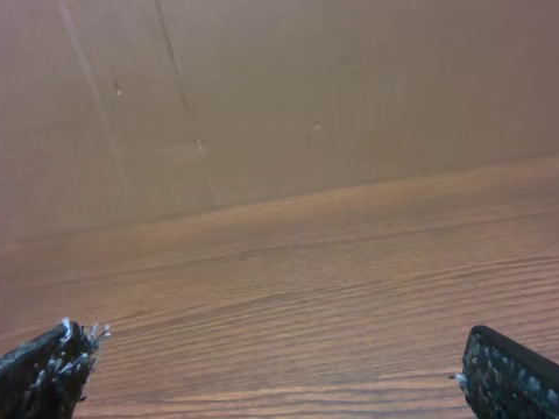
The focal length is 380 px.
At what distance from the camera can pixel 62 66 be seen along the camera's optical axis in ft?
1.832

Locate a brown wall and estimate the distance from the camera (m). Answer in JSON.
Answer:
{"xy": [263, 93], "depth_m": 0.566}

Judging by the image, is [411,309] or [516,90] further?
[516,90]

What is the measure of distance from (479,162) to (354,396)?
46.8 cm

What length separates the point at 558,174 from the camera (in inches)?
20.70

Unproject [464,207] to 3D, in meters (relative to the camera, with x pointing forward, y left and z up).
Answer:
(0.495, -0.244, 0.002)

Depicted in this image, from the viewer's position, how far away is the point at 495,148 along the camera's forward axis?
0.592 meters

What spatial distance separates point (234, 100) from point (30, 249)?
44.7 centimetres

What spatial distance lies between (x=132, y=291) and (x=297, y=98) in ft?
1.170

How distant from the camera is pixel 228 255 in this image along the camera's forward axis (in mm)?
509

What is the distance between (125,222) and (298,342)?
45.0 centimetres

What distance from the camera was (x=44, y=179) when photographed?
0.642 m

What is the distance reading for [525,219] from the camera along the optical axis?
1.455 ft

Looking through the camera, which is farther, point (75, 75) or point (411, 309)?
point (75, 75)

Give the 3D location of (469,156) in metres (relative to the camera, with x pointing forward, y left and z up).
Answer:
(0.599, -0.305, 0.085)

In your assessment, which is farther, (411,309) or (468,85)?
(468,85)

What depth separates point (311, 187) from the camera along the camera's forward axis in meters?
0.632

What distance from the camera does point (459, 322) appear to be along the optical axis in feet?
1.070
